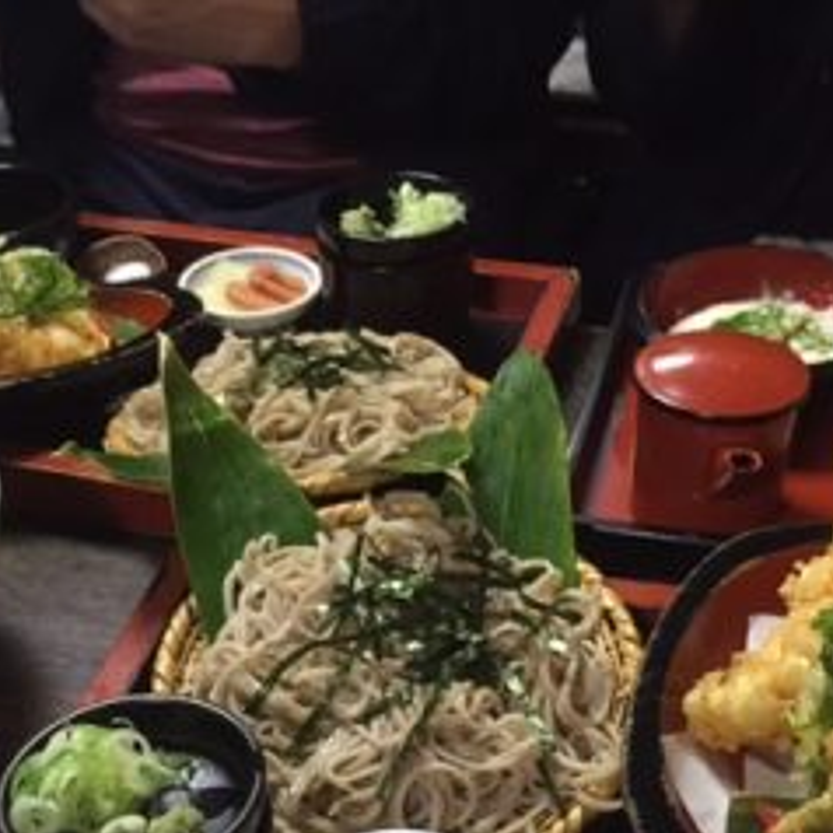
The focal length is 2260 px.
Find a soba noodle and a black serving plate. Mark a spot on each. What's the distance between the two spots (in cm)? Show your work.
Soba noodle: at (393, 691), depth ≈ 86.6 cm
Black serving plate: at (715, 638), depth ≈ 88.7 cm
Offset in the image plane ≈ 12.8 cm
Depth offset = 88.7 - 86.6 = 2.1 cm
Distance = √(offset in the image plane² + depth offset²) = √(12.8² + 2.1²) = 13.0 cm
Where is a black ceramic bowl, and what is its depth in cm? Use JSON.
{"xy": [33, 393], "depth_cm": 102.0}
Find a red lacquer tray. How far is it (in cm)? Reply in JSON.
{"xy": [141, 509], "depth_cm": 99.2}
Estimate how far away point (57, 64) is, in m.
1.379
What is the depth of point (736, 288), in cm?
112.7
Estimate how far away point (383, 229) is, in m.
1.115
